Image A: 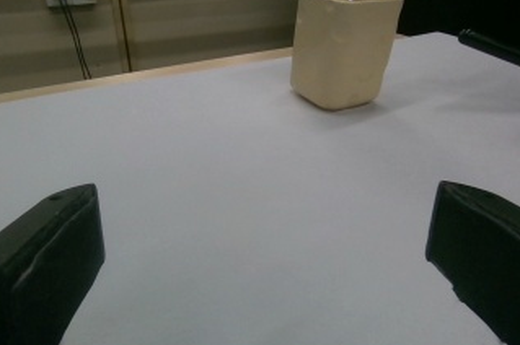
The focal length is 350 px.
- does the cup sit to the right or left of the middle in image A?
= right
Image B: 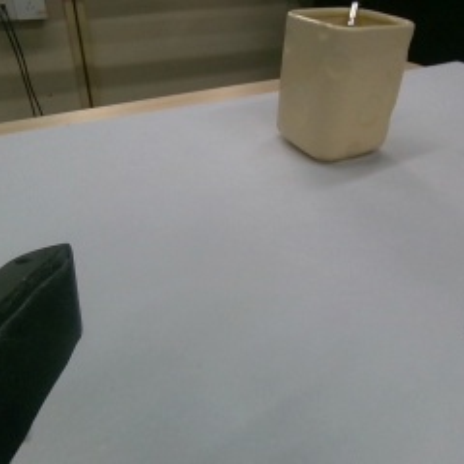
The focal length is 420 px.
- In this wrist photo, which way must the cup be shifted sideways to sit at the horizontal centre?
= left
